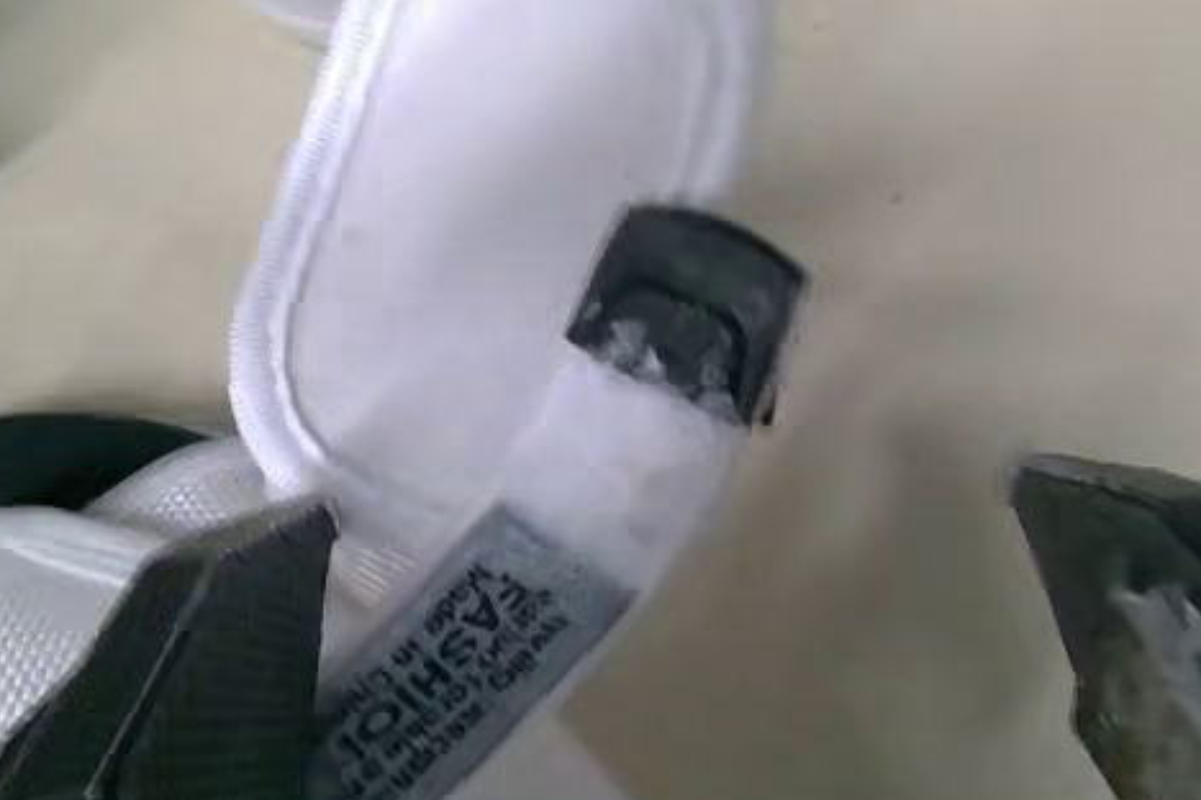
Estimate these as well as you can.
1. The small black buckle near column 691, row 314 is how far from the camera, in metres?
0.089
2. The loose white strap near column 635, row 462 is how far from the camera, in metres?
0.086
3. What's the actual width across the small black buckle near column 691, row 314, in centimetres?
1.8
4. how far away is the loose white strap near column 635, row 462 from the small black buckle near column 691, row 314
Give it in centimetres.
1.4
